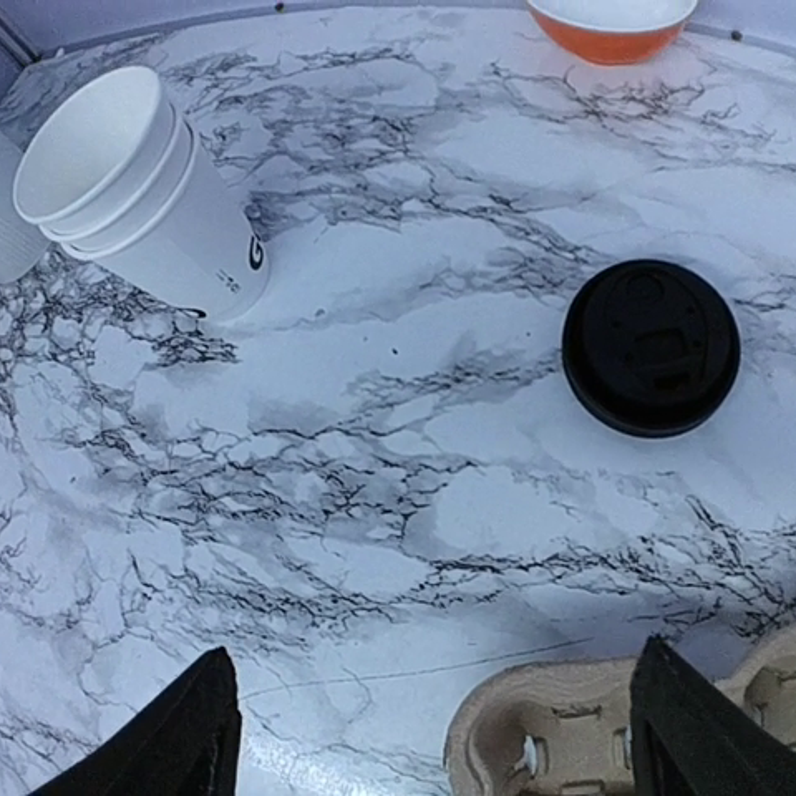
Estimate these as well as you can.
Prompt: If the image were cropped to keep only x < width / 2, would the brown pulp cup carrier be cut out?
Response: Yes.

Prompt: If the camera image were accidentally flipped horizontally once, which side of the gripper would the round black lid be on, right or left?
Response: Left.

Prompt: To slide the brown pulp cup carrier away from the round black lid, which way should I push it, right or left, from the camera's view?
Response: Right.

